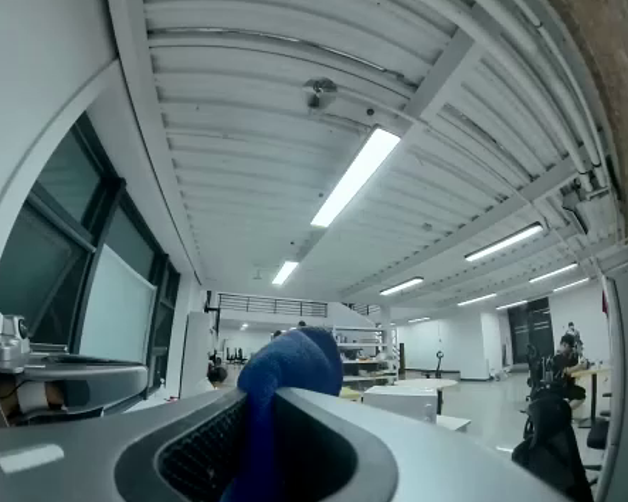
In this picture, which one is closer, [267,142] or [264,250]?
[267,142]

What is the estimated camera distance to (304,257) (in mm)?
3322

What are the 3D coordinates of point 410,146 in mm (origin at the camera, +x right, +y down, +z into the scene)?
(845, -898, 1778)

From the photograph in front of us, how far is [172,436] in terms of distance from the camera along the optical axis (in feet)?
0.147

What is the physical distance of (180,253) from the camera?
280.4 centimetres

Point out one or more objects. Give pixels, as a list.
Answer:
- blue cloth (267, 393)

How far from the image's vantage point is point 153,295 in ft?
7.796

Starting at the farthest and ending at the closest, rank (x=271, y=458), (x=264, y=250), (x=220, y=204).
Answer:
(x=264, y=250) → (x=220, y=204) → (x=271, y=458)

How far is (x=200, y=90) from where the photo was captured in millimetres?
1164

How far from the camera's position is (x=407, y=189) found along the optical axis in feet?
7.448

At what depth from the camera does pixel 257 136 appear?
63.00 inches

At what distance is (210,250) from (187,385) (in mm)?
2397

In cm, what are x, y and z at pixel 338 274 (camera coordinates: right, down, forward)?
(52.1, 49.1, 459.4)

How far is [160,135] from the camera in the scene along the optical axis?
1345 millimetres

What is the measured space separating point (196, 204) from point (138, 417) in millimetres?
2637

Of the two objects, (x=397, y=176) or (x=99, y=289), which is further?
(x=397, y=176)

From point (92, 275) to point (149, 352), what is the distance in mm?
1736

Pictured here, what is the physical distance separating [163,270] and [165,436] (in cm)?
335.8
